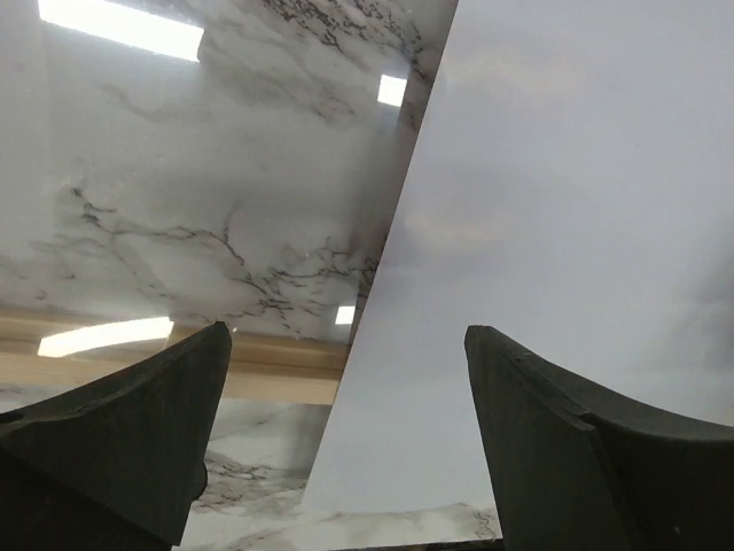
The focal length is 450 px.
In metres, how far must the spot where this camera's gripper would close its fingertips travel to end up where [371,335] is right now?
0.070

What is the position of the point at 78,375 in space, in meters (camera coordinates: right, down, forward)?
(-0.126, 0.041, 0.193)

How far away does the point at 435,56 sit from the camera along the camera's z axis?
16.6 cm

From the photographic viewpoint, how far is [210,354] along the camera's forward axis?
130 mm

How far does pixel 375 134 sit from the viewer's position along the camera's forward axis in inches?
6.85

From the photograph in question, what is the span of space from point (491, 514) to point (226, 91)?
312 millimetres

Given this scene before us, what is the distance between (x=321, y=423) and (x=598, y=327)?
16.2 centimetres

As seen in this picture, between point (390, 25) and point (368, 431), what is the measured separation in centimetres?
19.6

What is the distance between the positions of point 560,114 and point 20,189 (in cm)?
20.8

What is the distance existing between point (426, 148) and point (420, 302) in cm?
7.2

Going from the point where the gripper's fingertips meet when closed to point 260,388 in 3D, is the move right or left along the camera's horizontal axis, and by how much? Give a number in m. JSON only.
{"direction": "left", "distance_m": 0.042}

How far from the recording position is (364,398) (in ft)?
0.776

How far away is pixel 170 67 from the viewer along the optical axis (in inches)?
5.84

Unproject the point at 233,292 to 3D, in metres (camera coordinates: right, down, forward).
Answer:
(-0.058, 0.005, 0.191)

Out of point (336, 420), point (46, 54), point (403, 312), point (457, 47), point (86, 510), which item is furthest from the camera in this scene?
point (336, 420)

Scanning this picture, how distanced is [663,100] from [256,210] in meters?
0.181

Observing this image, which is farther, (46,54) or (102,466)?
(46,54)

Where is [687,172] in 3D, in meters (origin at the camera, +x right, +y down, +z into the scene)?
(0.154, -0.052, 0.215)

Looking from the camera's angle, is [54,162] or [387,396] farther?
[387,396]

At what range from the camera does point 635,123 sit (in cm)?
19.6

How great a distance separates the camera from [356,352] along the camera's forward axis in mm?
221

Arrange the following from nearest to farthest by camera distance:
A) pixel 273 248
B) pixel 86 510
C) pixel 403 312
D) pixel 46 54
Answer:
pixel 86 510
pixel 46 54
pixel 273 248
pixel 403 312

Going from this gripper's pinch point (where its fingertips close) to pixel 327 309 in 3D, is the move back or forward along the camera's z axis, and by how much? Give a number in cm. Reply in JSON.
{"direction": "forward", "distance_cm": 5.7}

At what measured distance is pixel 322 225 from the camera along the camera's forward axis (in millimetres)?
186

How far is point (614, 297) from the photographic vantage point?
243 mm

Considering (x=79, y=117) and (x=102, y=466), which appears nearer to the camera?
(x=102, y=466)

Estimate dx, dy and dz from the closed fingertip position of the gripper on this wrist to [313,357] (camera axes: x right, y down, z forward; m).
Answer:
(-0.020, 0.017, 0.062)
